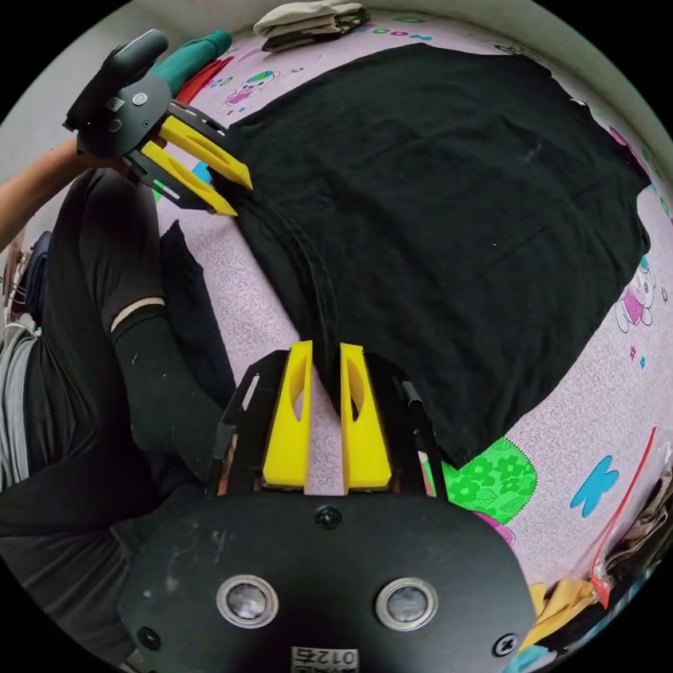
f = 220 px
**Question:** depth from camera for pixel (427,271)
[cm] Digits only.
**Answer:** 18.3

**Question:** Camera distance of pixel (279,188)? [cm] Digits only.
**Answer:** 22.6

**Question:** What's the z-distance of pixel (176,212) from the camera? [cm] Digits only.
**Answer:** 29.1

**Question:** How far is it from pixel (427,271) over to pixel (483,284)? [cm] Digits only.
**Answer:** 5.3

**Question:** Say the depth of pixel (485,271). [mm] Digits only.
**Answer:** 171

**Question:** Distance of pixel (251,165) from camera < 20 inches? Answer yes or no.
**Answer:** Yes.

